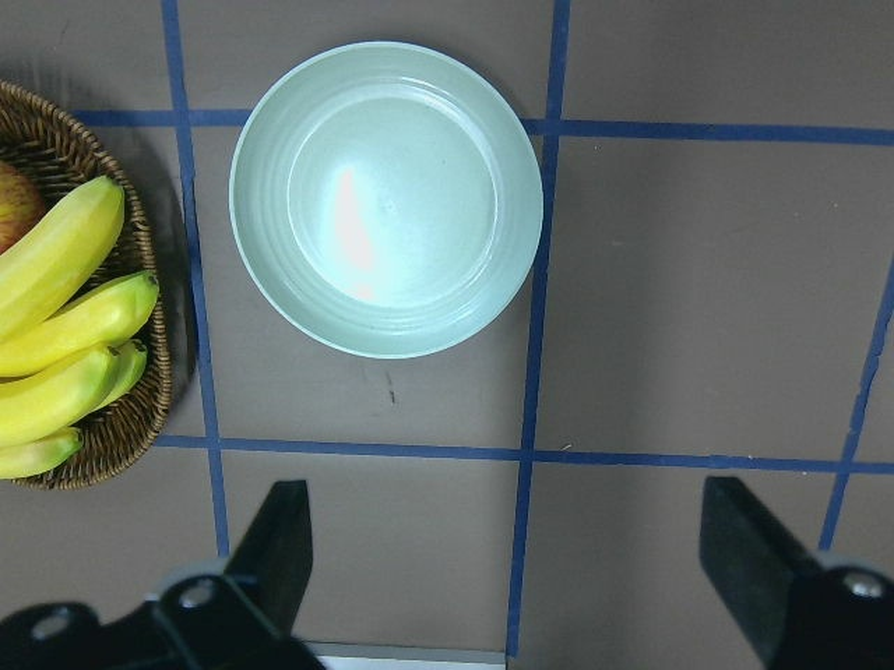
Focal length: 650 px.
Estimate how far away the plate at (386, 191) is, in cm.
40.1
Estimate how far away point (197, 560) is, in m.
0.530
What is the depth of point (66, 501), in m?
0.516
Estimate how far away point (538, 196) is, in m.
0.405
